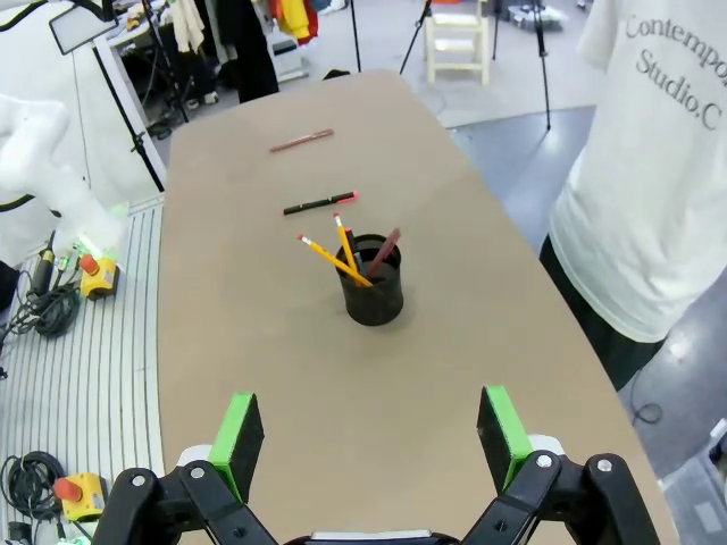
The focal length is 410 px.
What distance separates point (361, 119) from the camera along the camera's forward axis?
857mm

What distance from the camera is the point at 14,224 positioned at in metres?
1.47

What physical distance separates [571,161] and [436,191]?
5.940ft

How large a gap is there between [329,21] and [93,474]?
167.73 inches

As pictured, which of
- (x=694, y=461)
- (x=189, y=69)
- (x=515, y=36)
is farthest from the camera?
(x=515, y=36)

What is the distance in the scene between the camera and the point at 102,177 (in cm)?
164.5

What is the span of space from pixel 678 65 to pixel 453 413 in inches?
20.59

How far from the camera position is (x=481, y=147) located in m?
2.21

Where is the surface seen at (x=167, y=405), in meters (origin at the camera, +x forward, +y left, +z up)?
(0.528, 0.282, -0.172)

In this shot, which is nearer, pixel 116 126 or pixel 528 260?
pixel 528 260

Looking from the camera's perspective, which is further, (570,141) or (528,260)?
(570,141)

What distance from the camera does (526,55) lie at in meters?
2.87

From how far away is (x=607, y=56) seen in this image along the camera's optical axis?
507 mm

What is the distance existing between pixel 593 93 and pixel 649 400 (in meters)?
2.30

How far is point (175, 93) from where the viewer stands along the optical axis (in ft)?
8.70

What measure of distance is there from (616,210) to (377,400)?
449 millimetres

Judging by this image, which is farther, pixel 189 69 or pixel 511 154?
pixel 189 69

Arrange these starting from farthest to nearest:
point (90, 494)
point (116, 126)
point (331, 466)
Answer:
point (116, 126) → point (90, 494) → point (331, 466)

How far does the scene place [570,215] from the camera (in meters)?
0.67

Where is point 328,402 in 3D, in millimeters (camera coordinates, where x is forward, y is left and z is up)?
(511, 46, -149)

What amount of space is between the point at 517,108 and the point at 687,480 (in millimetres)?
2325

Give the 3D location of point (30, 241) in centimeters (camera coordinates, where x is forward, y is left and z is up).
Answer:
(158.4, 168.3, 22.3)

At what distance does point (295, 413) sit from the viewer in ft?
1.66
